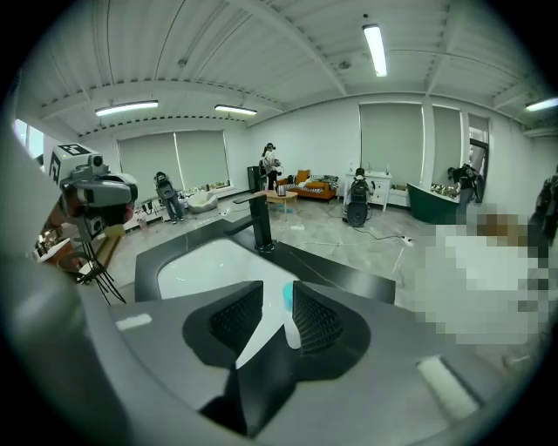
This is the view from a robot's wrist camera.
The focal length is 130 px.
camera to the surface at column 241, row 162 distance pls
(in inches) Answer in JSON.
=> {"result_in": 199.0}
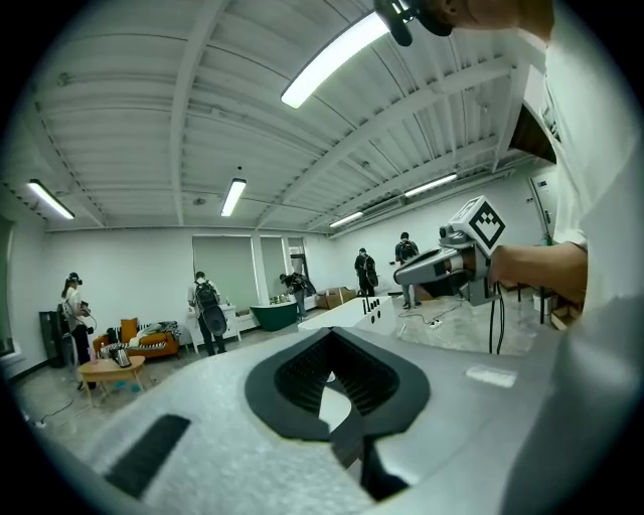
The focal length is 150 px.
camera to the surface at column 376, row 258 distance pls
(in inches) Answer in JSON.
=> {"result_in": 196.3}
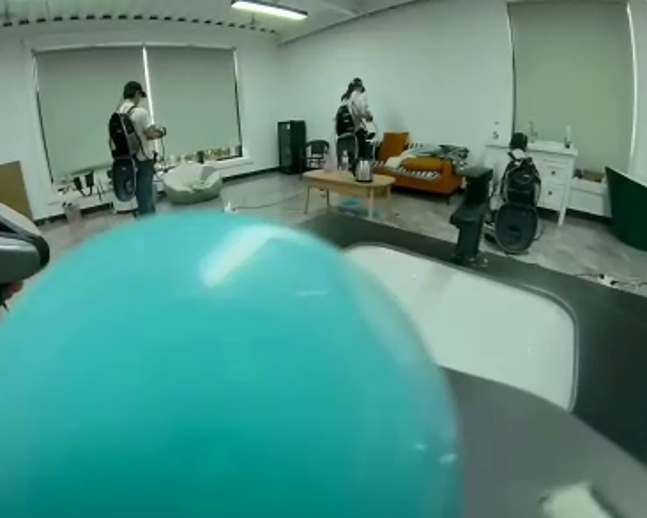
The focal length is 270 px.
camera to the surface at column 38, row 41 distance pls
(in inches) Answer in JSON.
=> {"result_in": 59.6}
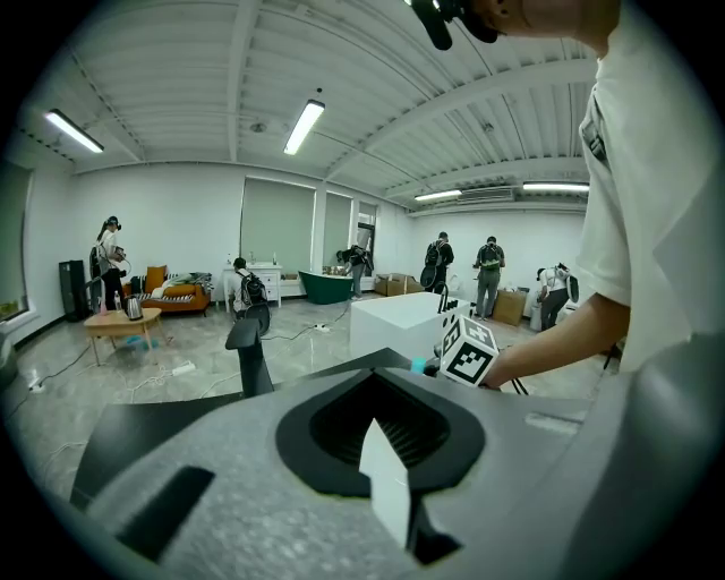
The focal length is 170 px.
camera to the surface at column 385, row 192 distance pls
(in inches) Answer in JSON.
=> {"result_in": 169.1}
